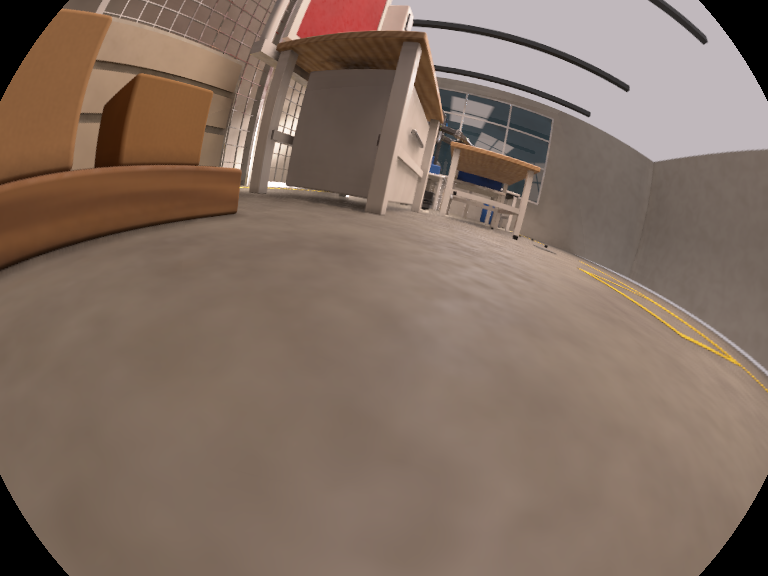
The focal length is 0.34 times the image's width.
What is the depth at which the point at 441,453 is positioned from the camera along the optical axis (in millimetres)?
86

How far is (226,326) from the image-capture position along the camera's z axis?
0.431ft

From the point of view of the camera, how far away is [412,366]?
13.9cm

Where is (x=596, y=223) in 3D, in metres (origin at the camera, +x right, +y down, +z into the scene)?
(6.144, -1.865, 5.494)

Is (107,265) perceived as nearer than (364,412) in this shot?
No

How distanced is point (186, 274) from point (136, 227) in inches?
9.31

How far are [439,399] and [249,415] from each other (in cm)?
8.7

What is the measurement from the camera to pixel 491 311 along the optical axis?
24.5 centimetres

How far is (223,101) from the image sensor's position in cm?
92.8

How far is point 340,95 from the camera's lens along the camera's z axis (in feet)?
3.189

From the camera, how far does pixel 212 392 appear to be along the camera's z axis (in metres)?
0.086

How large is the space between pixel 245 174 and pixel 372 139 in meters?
1.356

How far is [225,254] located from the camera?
9.49 inches

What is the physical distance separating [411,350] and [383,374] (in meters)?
0.032

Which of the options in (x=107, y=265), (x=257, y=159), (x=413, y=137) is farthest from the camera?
(x=413, y=137)

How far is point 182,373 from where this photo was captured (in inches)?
3.47

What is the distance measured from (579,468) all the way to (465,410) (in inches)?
2.71

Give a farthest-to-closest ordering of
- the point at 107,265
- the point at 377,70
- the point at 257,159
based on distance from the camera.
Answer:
the point at 257,159 → the point at 377,70 → the point at 107,265

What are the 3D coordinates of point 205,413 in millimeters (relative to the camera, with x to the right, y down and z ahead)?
(-70, 49, 75)

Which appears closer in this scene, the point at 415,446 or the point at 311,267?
the point at 415,446

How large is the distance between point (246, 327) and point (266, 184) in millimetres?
1244

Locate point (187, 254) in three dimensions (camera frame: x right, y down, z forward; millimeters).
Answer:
(-210, -36, 218)

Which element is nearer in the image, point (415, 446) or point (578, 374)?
point (415, 446)
